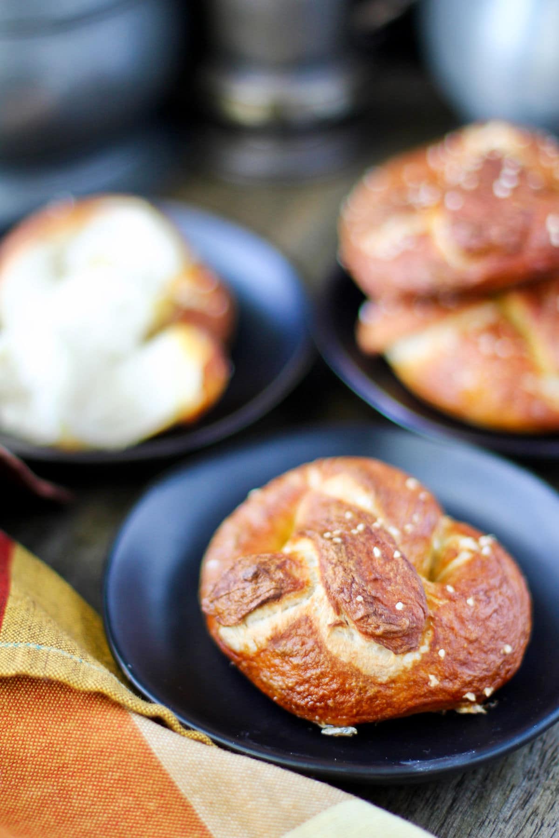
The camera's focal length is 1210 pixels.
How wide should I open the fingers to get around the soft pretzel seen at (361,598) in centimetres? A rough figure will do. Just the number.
10
